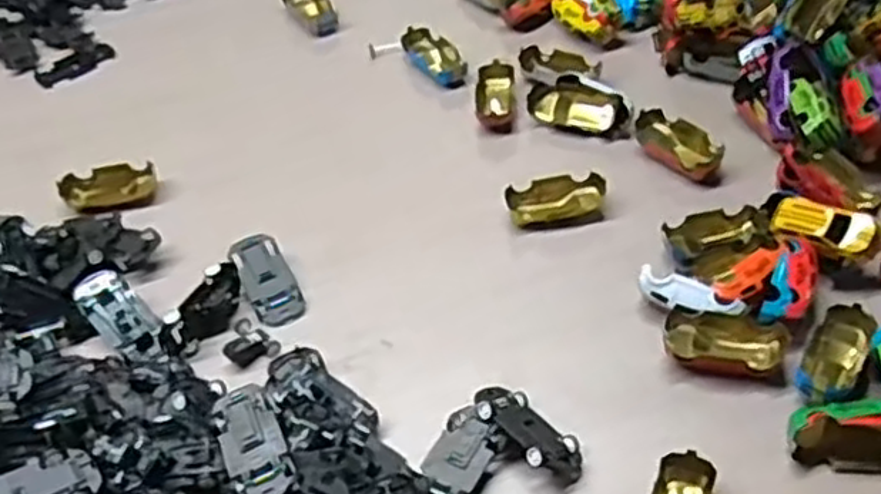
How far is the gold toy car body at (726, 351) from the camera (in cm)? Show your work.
Endpoints: (662, 334), (786, 353)
Real size ≈ 6.9 cm
Size in the image = sqrt((786 - 662)^2 + (353 - 334)^2) = 125 px
Focal length ≈ 890 px
Depth = focal length * real size / size in the image = 890 * 6.9 / 125 = 49.1 cm
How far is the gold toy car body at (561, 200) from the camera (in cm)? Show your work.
Endpoints: (506, 206), (606, 190)
Real size ≈ 6.6 cm
Size in the image = sqrt((606 - 506)^2 + (206 - 190)^2) = 101 px
Depth = focal length * real size / size in the image = 890 * 6.6 / 101 = 58.2 cm
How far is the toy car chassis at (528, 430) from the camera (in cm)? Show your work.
Endpoints: (478, 390), (580, 477)
Real size ≈ 7.0 cm
Size in the image = sqrt((580 - 478)^2 + (477 - 390)^2) = 134 px
Depth = focal length * real size / size in the image = 890 * 7.0 / 134 = 46.5 cm
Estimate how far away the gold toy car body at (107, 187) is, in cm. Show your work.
Endpoints: (59, 196), (158, 180)
Real size ≈ 6.9 cm
Size in the image = sqrt((158 - 59)^2 + (196 - 180)^2) = 100 px
Depth = focal length * real size / size in the image = 890 * 6.9 / 100 = 61.4 cm
